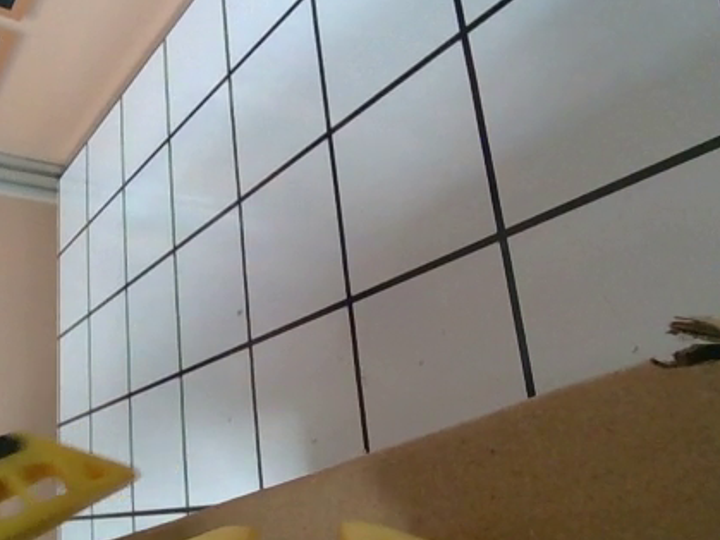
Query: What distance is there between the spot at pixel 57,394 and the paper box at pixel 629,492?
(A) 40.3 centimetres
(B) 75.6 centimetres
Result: B
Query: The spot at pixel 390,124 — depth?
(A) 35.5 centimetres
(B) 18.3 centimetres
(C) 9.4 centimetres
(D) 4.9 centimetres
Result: A
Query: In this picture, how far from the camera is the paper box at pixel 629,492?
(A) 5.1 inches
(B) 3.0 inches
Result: B
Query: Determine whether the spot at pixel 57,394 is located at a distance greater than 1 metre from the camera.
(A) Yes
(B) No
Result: B
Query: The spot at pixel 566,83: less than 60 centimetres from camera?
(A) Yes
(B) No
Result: A
